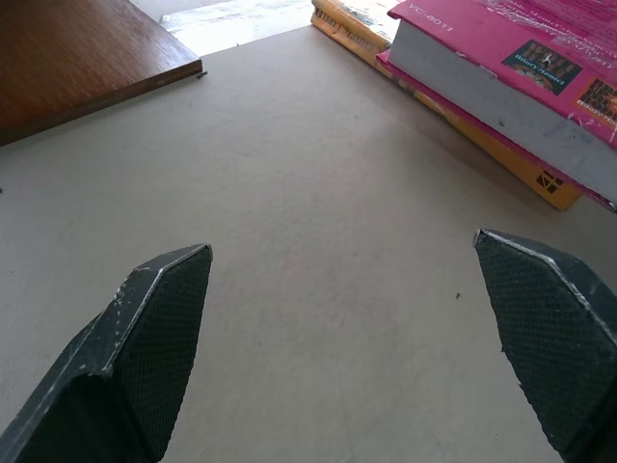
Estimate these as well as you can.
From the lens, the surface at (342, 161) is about 23 centimeters away.
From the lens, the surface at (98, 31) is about 28 centimeters away.
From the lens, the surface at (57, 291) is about 16 centimeters away.
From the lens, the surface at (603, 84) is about 21 centimeters away.
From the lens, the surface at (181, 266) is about 8 centimeters away.
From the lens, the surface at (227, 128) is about 24 centimeters away.
